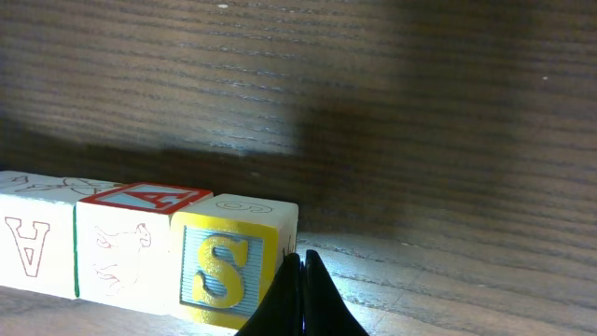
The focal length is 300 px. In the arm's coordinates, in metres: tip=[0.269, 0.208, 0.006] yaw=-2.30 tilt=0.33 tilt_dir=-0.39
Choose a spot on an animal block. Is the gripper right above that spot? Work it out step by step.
Animal block: at (40, 197)
Where the gripper would land: (300, 255)
Gap right in the picture ≈ -0.077 m
Gap up in the picture ≈ 0.025 m
Picture right, in the arm's axes = (cos(yaw), sin(yaw)) = (cos(-2.30), sin(-2.30)) = (-0.666, -0.746)
Picture up, in the arm's axes = (-sin(yaw), cos(yaw)) = (0.746, -0.666)
Move = gap right · picture right + gap up · picture up = -0.077 · (-0.666, -0.746) + 0.025 · (0.746, -0.666) = (0.070, 0.041) m
New position = tip + move = (0.269, 0.208) + (0.070, 0.041) = (0.339, 0.249) m
Length of the move = √(0.070² + 0.041²) = 0.081 m
Lined up (within 0.02 m)? 0.081 ≥ 0.02, so no
